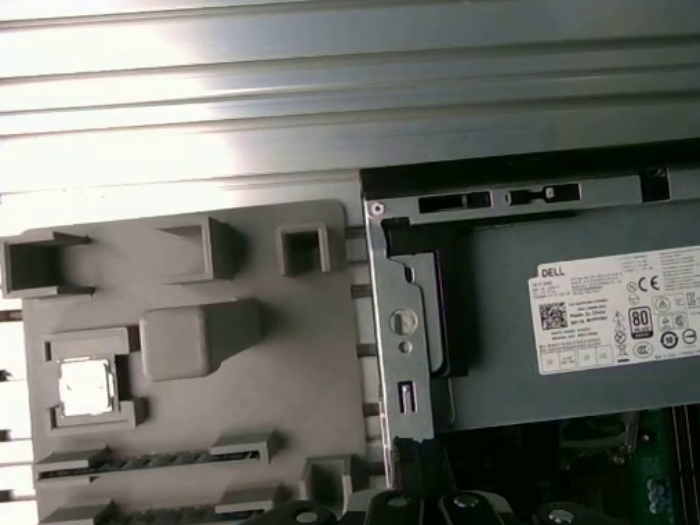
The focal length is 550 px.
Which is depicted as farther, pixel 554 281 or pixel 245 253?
pixel 245 253

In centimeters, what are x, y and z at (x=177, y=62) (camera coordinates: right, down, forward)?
(-11.9, -13.8, 38.2)

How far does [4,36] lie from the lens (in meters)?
0.388

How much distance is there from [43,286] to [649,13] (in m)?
0.451

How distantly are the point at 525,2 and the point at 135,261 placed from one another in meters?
0.322

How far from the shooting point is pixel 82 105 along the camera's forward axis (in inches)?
15.11

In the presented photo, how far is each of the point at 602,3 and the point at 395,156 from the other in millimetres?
183

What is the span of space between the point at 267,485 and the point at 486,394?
0.692 ft

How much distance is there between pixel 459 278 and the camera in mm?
206

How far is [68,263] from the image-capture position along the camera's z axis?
1.227ft

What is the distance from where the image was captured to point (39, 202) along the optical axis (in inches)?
15.07

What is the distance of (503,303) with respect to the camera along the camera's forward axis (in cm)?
20.8

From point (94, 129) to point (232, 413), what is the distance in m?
0.216

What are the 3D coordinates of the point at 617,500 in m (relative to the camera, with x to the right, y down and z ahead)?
(0.172, 0.154, 0.340)

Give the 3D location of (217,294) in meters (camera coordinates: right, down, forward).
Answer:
(-0.087, 0.021, 0.368)

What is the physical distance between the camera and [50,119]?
0.385 meters

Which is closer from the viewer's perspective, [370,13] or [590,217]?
[590,217]

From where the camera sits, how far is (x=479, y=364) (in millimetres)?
208

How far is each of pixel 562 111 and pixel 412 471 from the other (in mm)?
318

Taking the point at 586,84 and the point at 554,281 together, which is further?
the point at 586,84

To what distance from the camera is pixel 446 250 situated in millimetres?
203
